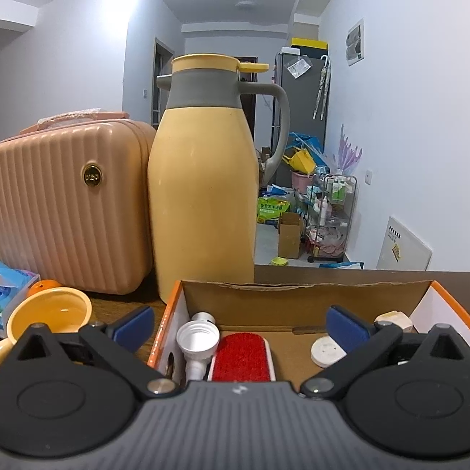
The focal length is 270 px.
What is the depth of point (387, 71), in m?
1.20
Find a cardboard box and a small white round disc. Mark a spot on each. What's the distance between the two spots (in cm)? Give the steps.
Cardboard box: at (289, 222), depth ~ 208.9 cm
Small white round disc: at (325, 351), depth ~ 27.2 cm
Offset in the image plane ~ 38.8 cm
Depth offset = 208.9 - 27.2 = 181.7 cm
Straight-line distance = sqrt(offset in the image plane**2 + depth offset**2) = sqrt(38.8**2 + 181.7**2) = 185.8 cm
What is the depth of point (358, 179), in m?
1.77
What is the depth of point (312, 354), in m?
0.27
